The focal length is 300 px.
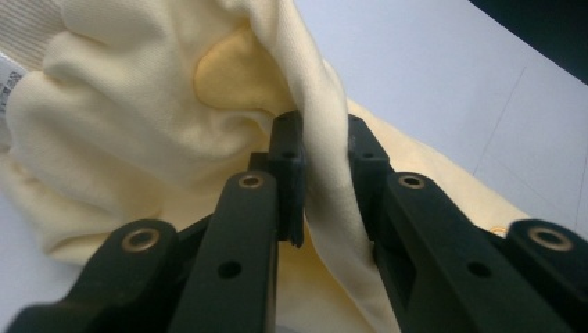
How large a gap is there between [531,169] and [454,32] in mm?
182

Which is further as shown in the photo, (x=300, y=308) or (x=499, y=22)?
(x=499, y=22)

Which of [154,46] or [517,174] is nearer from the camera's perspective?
[154,46]

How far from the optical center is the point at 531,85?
345mm

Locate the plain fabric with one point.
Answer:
(326, 172)

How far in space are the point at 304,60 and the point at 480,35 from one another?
37.7 cm

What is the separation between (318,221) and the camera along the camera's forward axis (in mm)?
98

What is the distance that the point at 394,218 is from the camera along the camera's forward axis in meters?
0.075

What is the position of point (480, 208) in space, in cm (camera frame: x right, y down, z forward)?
(13.1, 3.0, 21.1)

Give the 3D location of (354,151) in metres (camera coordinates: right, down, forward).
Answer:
(0.018, -0.004, 0.091)

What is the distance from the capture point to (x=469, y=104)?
0.287 m

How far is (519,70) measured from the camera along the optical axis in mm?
354

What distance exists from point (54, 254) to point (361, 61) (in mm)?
251

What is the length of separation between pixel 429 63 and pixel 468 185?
0.470ft

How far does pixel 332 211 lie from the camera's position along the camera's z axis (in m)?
0.091

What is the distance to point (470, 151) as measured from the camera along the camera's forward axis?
0.253m

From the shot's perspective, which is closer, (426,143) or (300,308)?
(300,308)

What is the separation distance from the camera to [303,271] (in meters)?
0.156
